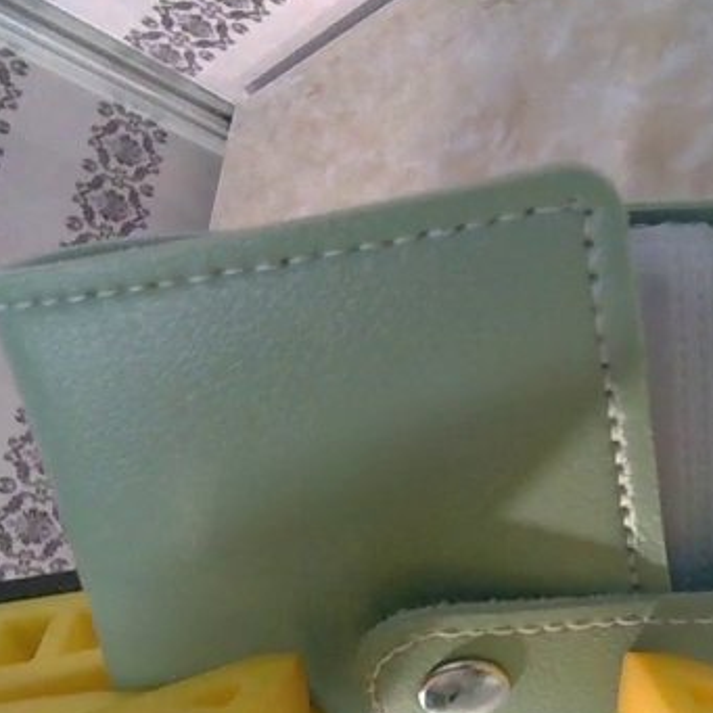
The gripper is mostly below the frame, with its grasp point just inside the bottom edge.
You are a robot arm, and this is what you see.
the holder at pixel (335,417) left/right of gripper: Left
